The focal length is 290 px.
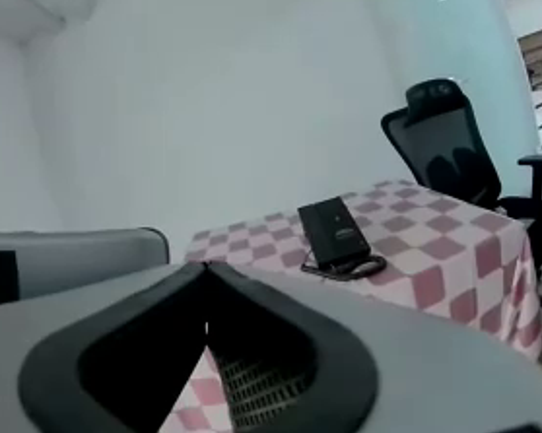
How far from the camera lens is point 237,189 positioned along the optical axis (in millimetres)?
1641

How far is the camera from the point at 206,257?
903mm

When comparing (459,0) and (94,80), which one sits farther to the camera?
(459,0)

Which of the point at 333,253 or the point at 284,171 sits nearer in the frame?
the point at 333,253

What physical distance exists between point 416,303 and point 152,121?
1.444 m

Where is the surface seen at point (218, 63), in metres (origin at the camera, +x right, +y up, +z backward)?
(-0.268, 0.822, -1.423)

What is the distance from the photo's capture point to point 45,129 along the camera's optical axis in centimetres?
137.7

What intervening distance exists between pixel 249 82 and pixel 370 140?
2.551 feet

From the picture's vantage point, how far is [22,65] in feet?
3.961

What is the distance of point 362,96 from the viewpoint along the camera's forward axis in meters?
1.604

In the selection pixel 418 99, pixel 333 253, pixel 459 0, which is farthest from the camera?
pixel 459 0

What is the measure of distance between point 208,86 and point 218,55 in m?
0.186

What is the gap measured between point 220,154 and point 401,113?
956 mm

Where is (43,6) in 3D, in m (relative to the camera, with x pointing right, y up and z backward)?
(-1.203, 1.045, -0.979)

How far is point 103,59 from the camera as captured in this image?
4.306 feet

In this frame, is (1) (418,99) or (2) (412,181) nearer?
(1) (418,99)

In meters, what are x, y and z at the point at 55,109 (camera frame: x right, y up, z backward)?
(-1.265, 0.557, -1.353)

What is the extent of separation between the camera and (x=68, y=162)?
57.38 inches

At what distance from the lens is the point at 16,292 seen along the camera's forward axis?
7.6 centimetres

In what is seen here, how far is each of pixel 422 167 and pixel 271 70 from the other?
3.017ft

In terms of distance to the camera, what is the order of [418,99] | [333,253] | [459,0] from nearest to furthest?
1. [333,253]
2. [418,99]
3. [459,0]

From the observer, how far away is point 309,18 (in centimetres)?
142.4

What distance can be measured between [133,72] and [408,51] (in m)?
1.668
